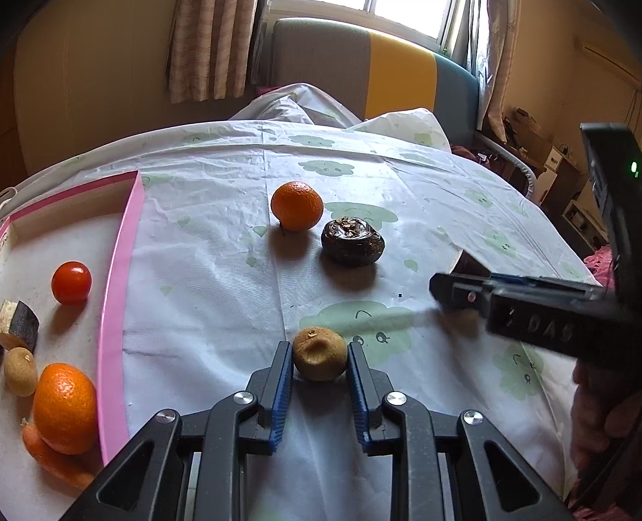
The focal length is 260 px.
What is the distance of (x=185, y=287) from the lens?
0.140m

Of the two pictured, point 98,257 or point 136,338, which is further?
point 98,257

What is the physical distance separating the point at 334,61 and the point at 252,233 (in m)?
0.976

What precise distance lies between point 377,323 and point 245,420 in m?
0.096

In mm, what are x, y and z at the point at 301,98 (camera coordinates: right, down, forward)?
(-56, -479, 647)

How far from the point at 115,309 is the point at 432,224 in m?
0.267

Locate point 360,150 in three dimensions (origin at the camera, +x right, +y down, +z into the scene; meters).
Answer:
(0.059, -0.163, 0.356)

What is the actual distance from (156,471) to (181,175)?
0.884ft

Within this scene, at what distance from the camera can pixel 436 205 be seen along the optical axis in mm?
279

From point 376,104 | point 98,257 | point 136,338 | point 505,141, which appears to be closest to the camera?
point 136,338

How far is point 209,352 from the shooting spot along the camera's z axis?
0.113 metres

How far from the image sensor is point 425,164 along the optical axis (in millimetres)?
378

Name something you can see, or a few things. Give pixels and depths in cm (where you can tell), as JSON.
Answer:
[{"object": "pink-rimmed tray", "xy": [114, 290], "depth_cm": 10.3}, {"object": "tomato", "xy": [71, 282]}, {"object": "dark wrinkled fruit", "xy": [352, 240], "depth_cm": 16.4}, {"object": "carrot", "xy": [52, 461]}, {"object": "small brown kiwi", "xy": [320, 354], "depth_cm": 10.4}]

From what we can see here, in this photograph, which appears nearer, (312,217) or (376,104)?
(312,217)

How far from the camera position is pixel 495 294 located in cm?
8.6

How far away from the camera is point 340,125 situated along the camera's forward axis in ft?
2.291

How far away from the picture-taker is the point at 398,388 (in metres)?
0.114

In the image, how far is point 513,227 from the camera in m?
0.296
